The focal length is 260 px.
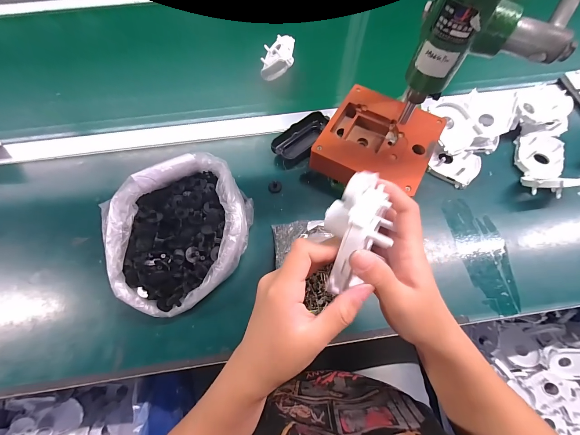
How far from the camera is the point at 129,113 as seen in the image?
1.630 m

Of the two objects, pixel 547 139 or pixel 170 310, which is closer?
pixel 170 310

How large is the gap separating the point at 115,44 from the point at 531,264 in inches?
71.41

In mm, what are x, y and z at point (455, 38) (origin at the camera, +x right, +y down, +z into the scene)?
(142, -154, 226)

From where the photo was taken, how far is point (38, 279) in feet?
1.204

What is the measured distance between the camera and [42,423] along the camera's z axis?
50.4 cm

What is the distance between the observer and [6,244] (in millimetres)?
390

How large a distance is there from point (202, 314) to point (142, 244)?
0.394 ft

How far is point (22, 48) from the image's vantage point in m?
1.108

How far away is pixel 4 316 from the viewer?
1.136 ft

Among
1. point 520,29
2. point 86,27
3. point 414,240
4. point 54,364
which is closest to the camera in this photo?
point 414,240

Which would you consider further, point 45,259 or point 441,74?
point 45,259

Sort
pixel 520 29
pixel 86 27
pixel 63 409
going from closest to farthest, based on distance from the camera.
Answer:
pixel 520 29, pixel 63 409, pixel 86 27

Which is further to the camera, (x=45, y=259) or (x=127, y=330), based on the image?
(x=45, y=259)

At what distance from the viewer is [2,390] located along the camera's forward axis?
12.37 inches

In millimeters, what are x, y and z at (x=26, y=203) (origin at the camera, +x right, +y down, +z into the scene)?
(-432, -23, 431)

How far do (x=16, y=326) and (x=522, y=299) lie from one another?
2.191 ft

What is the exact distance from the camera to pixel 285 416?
26.3 cm

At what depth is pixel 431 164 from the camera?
1.405ft

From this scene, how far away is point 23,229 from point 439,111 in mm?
674

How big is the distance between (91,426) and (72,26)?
58.22 inches

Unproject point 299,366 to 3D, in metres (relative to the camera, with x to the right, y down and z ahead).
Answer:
(0.007, 0.106, 0.189)

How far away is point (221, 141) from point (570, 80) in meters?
0.661
